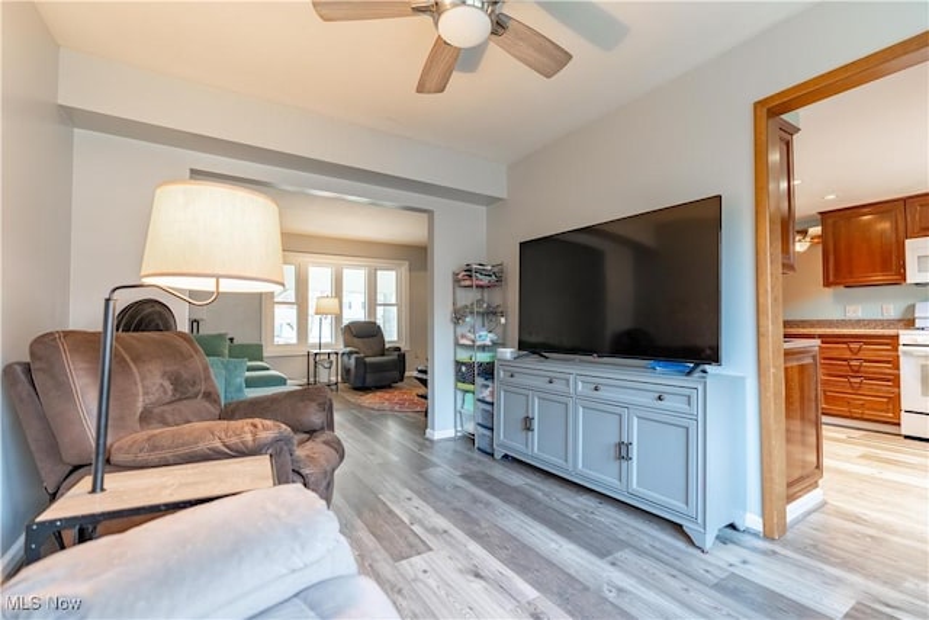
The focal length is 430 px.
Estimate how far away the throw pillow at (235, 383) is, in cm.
275.4
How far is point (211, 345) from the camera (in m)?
3.445
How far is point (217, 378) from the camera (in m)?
2.684
